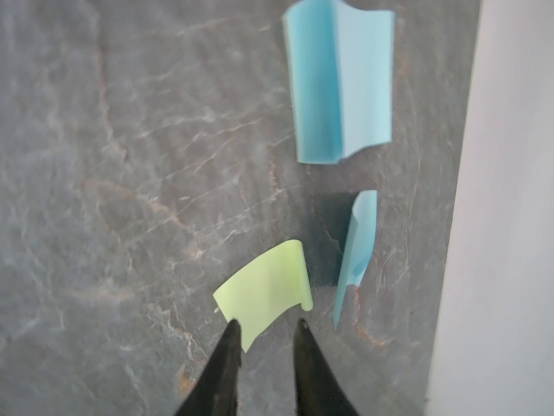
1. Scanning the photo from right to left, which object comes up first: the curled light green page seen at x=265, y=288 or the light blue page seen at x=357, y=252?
the light blue page
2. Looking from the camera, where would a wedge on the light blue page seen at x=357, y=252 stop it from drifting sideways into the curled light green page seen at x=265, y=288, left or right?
left
